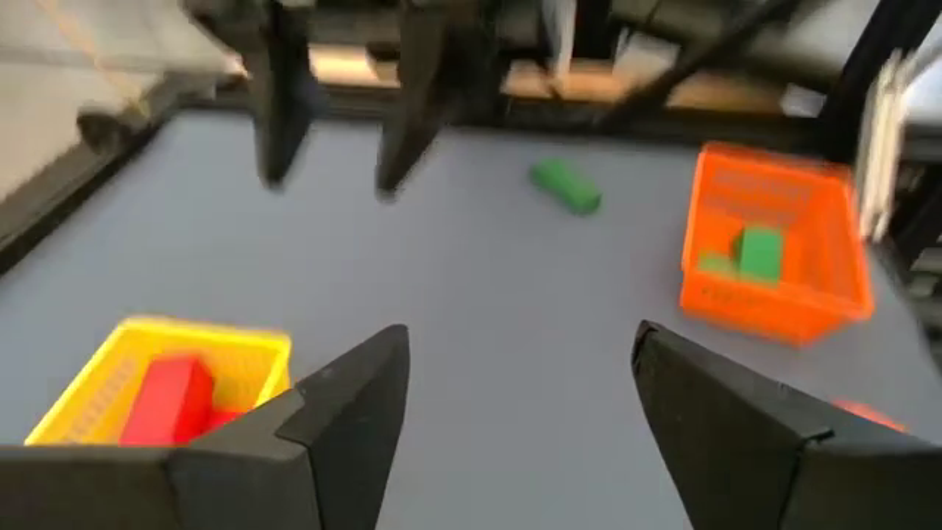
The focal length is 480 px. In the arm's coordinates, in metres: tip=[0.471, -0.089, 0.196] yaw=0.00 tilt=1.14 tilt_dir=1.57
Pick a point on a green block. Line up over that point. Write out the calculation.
Green block: pixel (761, 251)
Where the gripper would land: below the image
Gap right in the image ~ 0.219 m
Gap up in the image ~ 0.214 m
Image right, in the arm's axes = (cos(yaw), sin(yaw)) = (cos(0.00), sin(0.00)) = (1.000, 0.000)
Image up, in the arm's axes = (-sin(yaw), cos(yaw)) = (0.000, 1.000)
Move = gap right * image right + gap up * image up = 0.219 * (1.000, 0.000) + 0.214 * (0.000, 1.000) = (0.219, 0.214) m
New position = tip + move = (0.471, -0.089) + (0.219, 0.214) = (0.690, 0.125) m
Length of the move = sqrt(0.219**2 + 0.214**2) = 0.306 m
Lined up before moving (within 0.02 m)? 0.306 >= 0.02, so no
